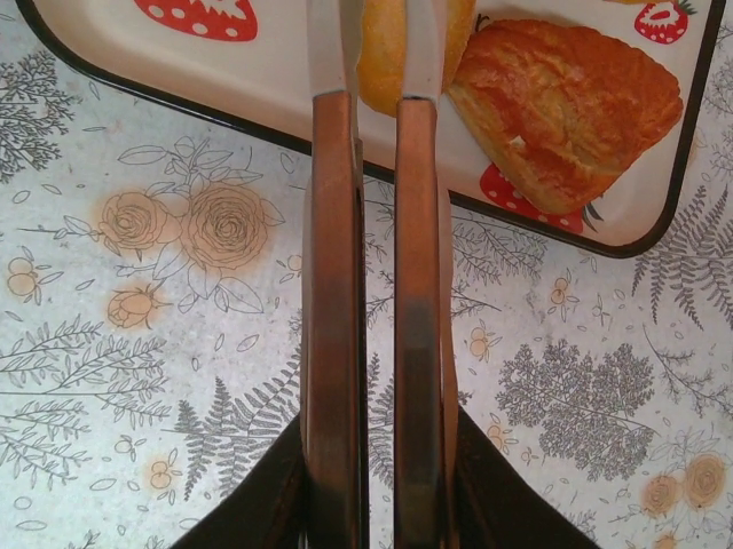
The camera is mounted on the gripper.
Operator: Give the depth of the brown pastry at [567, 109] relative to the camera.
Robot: 8.6 in.
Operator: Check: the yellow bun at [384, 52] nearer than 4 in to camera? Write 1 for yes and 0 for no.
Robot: 0
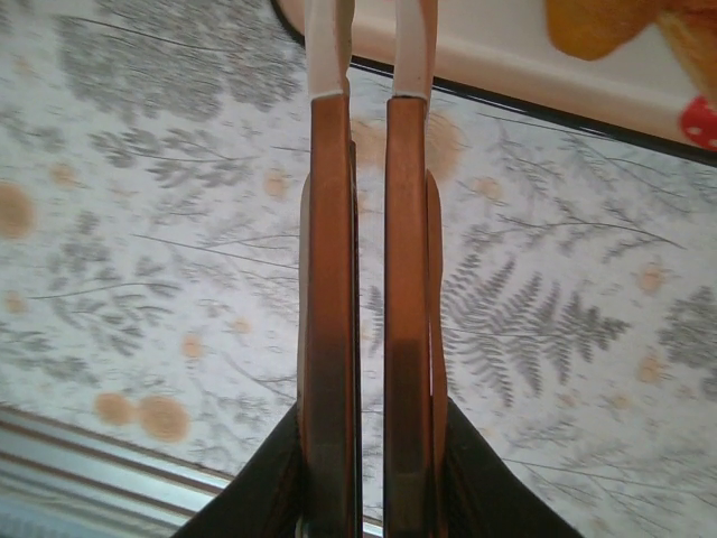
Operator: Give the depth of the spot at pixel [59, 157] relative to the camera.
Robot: 11.0 in.
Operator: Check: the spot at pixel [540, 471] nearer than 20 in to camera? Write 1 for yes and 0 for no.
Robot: 1
